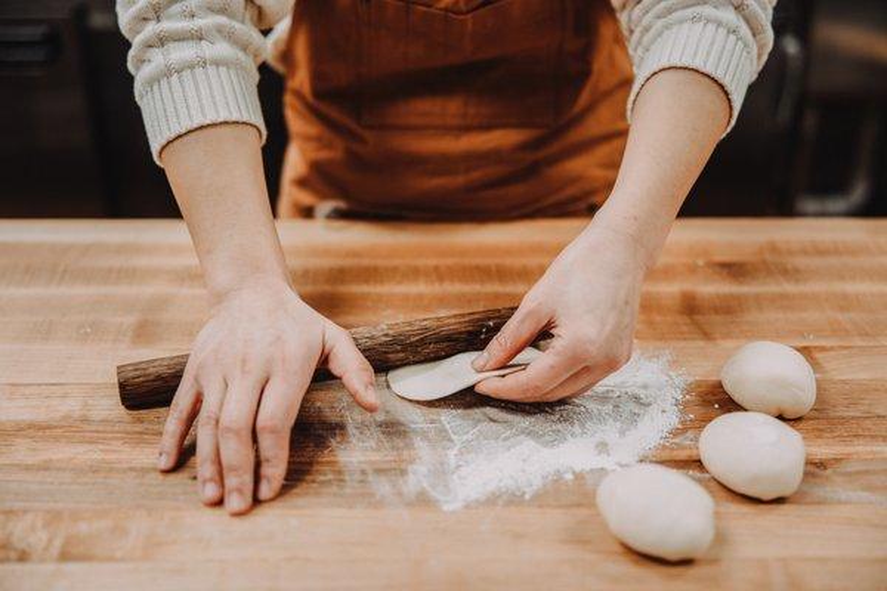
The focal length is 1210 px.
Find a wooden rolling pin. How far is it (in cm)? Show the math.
Location: (368, 340)
Opposite edges: (120, 387), (543, 334)
Span in pixels = sqrt((543 - 120)**2 + (387 - 334)**2) = 426 px
Physical span ~ 31.4 cm
Distance = focal length * physical span / span in pixels = 1210 * 31.4 / 426 = 89.2 cm
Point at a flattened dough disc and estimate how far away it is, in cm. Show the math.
Location: (450, 376)
Opposite edges: (391, 387), (541, 353)
Span in pixels = sqrt((541 - 391)**2 + (387 - 353)**2) = 154 px
Physical span ~ 11.3 cm
Distance = focal length * physical span / span in pixels = 1210 * 11.3 / 154 = 88.8 cm
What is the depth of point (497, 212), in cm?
114.8
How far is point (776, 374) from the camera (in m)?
0.850
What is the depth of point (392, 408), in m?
0.865
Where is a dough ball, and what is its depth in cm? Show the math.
Location: (657, 511)
Opposite edges: (599, 486), (713, 537)
Span in pixels = sqrt((713 - 599)**2 + (537 - 486)**2) = 125 px
Physical span ~ 7.7 cm
Distance = focal length * physical span / span in pixels = 1210 * 7.7 / 125 = 74.5 cm
